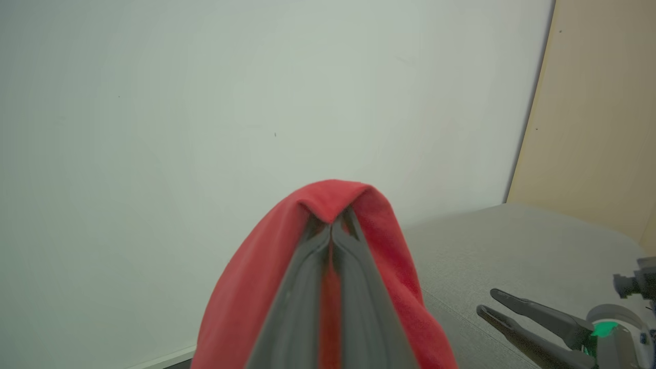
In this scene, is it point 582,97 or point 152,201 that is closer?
point 152,201

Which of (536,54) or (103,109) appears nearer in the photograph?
(103,109)

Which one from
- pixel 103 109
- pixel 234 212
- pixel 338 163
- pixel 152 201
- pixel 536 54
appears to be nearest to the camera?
pixel 103 109

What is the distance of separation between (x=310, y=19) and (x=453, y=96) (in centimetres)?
59.7

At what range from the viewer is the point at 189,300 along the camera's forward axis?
0.557 meters

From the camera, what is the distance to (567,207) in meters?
1.051

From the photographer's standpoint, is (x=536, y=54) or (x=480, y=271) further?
(x=536, y=54)

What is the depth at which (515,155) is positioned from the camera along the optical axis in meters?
1.294

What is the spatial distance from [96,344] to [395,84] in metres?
0.957

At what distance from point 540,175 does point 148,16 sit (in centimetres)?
149.5

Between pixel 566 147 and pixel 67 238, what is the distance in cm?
164.1

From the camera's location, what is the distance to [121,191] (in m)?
0.437

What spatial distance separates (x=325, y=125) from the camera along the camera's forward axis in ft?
2.091

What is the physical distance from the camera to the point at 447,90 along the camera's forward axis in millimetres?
850

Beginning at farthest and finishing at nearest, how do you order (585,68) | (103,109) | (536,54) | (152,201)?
(536,54), (585,68), (152,201), (103,109)

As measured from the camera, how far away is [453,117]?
91.5 cm

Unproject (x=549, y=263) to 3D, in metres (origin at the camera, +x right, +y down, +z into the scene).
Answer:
(0.527, 0.163, 0.568)

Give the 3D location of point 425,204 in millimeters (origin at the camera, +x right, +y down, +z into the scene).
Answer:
(380, 34, 971)

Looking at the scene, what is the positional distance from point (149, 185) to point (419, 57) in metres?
0.785

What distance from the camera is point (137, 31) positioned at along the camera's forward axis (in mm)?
390

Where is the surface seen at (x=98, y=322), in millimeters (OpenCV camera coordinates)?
(-458, 252, 463)

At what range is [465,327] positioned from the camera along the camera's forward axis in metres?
0.433

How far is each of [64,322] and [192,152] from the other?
0.401m
